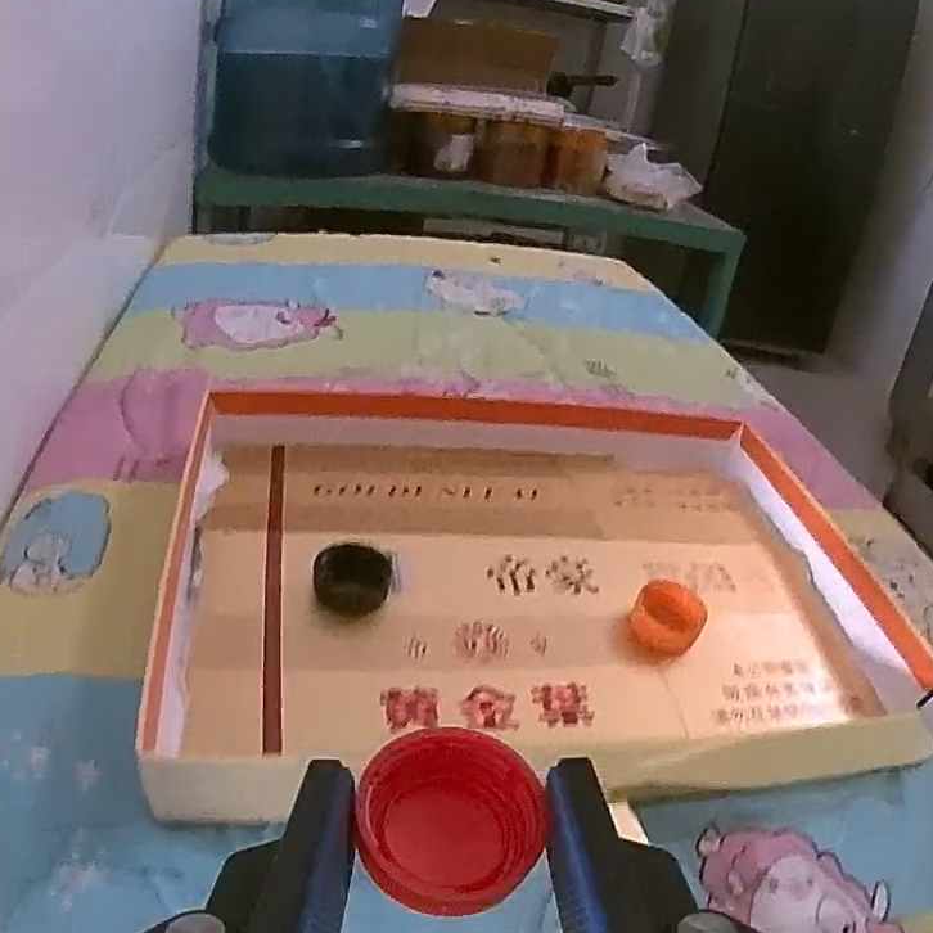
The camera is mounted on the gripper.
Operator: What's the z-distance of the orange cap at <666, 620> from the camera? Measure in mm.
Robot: 318 mm
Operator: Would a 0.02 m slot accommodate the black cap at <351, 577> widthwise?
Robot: Nope
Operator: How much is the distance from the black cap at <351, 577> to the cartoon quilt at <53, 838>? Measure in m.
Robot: 0.145 m
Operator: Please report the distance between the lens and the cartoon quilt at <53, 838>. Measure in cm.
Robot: 20.8 cm
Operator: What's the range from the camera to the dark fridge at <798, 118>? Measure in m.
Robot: 1.745 m
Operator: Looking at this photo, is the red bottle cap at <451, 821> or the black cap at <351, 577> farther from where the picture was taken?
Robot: The black cap
